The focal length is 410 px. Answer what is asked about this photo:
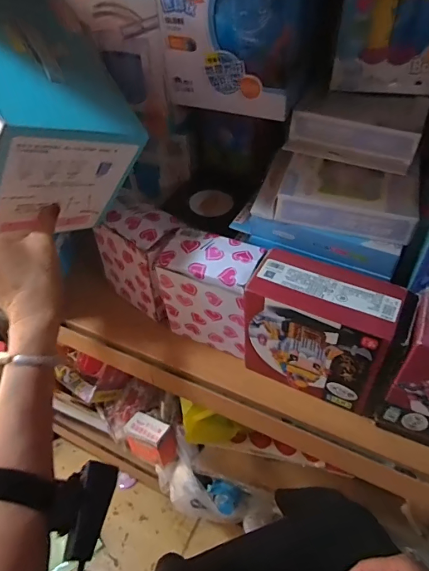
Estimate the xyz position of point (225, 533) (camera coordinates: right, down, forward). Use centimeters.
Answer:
(2.3, 53.1, 87.2)

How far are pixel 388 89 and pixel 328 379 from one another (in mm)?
336

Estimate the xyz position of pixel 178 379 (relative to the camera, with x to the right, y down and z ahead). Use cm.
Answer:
(-4.6, 11.8, 51.0)

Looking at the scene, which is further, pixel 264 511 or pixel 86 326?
pixel 264 511

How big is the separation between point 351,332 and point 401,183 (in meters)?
0.162

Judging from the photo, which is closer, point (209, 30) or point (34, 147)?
point (34, 147)

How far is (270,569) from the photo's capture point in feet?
1.713

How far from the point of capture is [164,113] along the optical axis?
0.515 metres

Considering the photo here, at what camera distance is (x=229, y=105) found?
1.489 feet

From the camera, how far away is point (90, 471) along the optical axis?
332 millimetres

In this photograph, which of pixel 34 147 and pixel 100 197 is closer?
pixel 34 147

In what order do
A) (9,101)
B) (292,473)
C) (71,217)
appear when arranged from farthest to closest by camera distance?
(292,473) > (71,217) > (9,101)

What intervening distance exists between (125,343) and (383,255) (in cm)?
33.4

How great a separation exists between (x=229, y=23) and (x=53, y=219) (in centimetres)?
26.3

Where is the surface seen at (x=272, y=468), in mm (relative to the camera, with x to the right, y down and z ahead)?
(98, 307, 684)

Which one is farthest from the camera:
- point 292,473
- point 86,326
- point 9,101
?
point 292,473

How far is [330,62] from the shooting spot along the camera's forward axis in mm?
460

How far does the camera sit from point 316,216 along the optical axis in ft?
1.342

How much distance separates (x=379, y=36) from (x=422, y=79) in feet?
0.223

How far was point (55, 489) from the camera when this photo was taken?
326 millimetres

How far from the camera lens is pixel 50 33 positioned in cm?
41.8

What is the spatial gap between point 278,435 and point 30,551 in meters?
0.275

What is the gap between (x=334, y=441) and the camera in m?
0.445
